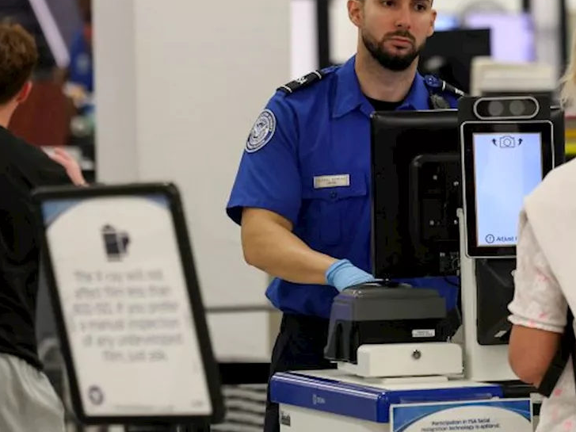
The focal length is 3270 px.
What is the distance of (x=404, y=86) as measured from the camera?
24.5 ft

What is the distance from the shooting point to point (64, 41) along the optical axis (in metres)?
38.2

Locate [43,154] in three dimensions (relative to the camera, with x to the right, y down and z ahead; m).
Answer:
(-0.59, -0.15, 7.87)

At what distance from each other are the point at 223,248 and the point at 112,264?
754cm

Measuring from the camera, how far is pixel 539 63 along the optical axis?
24.5 meters

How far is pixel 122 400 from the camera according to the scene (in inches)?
163

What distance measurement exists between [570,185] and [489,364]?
927 millimetres

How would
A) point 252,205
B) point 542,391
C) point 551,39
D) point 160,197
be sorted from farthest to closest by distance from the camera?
point 551,39
point 252,205
point 542,391
point 160,197

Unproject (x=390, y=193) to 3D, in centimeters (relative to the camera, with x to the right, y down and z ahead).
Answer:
(21, -5, 664)

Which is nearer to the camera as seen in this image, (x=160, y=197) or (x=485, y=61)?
(x=160, y=197)

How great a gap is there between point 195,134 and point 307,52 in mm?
14976

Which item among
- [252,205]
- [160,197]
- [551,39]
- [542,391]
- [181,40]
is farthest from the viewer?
[551,39]

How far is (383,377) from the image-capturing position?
6.02m

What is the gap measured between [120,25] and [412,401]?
609cm

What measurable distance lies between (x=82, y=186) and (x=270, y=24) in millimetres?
7515

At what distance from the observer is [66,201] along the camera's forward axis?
4.14m

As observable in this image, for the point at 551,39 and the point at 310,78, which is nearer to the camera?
the point at 310,78

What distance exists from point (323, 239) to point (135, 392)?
3295 mm

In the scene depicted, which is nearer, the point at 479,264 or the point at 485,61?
the point at 479,264

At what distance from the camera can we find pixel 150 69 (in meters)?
11.5

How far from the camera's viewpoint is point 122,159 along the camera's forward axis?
38.8 feet

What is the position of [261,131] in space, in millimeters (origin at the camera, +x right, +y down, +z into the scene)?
(-59, -189, 7357)

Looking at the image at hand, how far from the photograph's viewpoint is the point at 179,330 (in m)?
4.08
